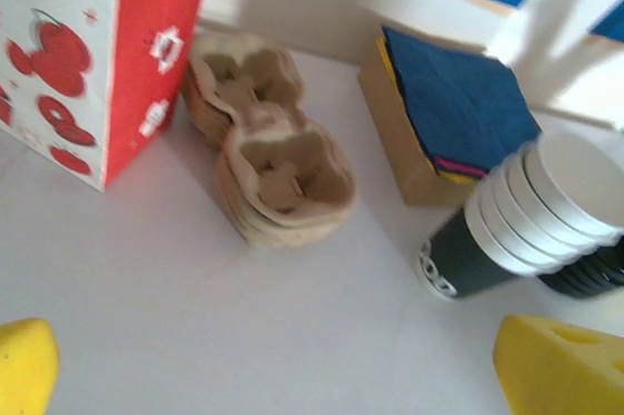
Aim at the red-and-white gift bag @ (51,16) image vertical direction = Up.
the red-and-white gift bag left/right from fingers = 12.9 centimetres left.
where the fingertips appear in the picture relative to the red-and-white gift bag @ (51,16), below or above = Below.
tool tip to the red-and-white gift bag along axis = 20.0 centimetres.
